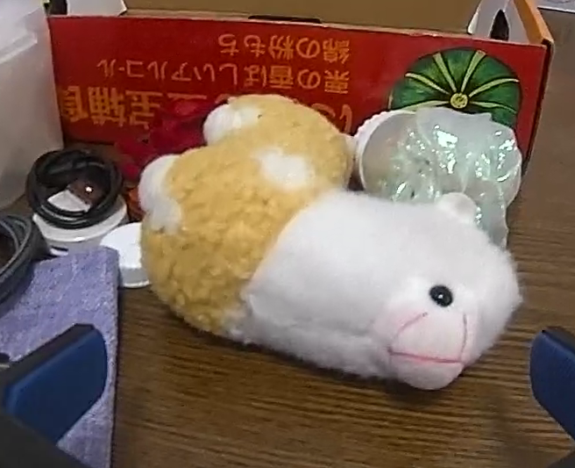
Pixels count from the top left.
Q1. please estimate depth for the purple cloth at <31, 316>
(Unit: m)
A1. 0.22m.

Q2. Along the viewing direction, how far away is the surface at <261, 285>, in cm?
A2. 19cm.

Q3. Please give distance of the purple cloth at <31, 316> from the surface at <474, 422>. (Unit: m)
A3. 0.15m.

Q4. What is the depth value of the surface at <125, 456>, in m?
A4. 0.18m.

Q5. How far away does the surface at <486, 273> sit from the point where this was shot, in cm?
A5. 18cm.

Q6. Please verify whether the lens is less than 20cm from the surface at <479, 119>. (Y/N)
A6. N.

